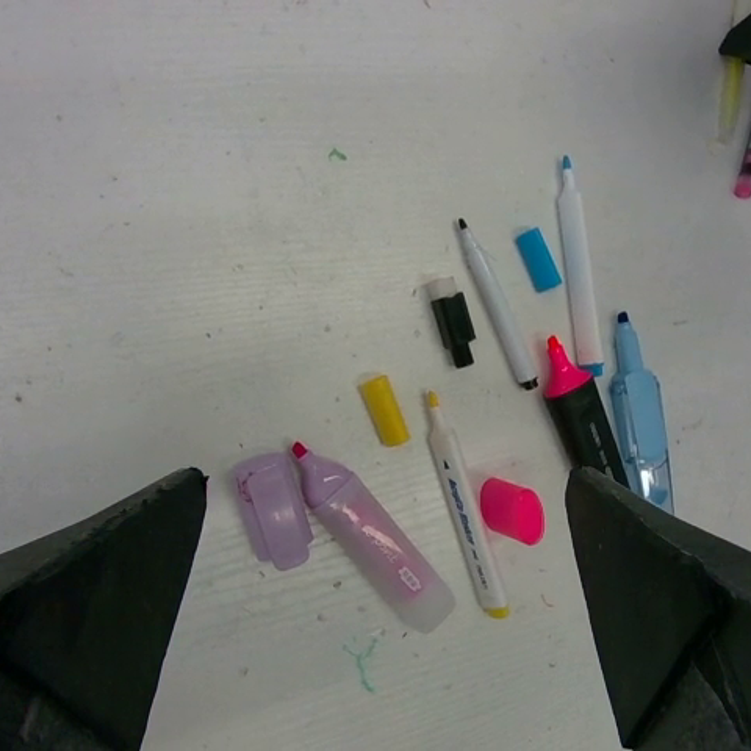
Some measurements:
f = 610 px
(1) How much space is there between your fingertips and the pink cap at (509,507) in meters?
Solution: About 0.134 metres from the pink cap at (509,507).
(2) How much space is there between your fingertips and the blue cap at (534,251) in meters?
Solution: About 0.183 metres from the blue cap at (534,251).
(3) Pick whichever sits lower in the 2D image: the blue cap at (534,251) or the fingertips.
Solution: In the 2D image, the fingertips appear lower than the blue cap at (534,251).
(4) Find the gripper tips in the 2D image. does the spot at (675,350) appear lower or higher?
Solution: In the 2D image, the spot at (675,350) appears higher than the gripper tips.
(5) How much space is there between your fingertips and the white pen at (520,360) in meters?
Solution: About 0.158 metres from the white pen at (520,360).
